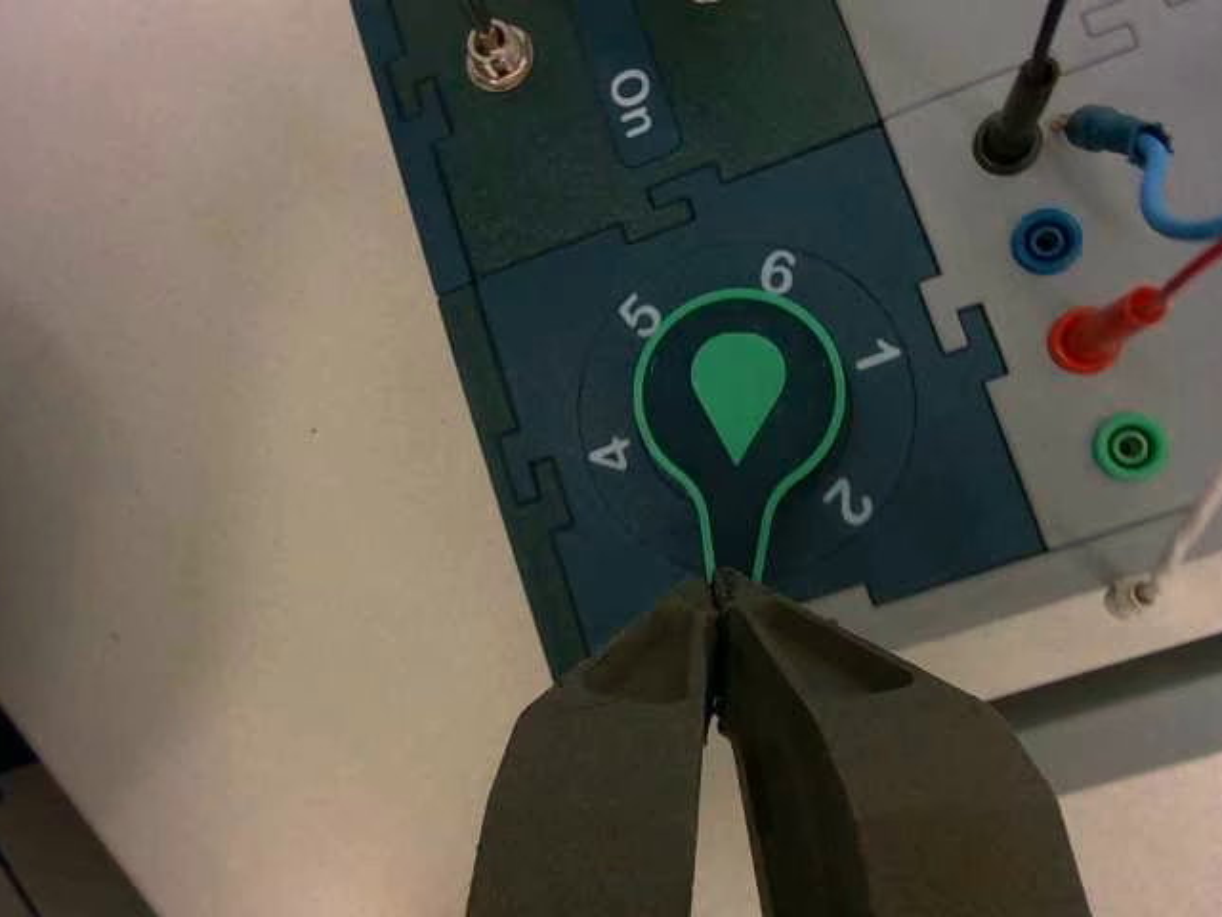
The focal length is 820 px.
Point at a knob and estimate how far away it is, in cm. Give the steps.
Position in the image: (739, 398)
Opposite edges: (634, 372), (810, 471)
Span in the image = √((810 − 634)² + (471 − 372)²) = 202 px
Real span ≈ 3.9 cm
Distance from the camera = focal length × real span / span in the image = 820 × 3.9 / 202 = 15.8 cm
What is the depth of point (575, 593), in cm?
18.1
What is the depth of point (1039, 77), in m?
0.142
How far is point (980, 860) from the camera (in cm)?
7.0
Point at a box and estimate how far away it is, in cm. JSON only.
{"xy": [701, 180], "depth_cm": 18.3}
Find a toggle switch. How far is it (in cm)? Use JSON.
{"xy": [501, 54], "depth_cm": 18.8}
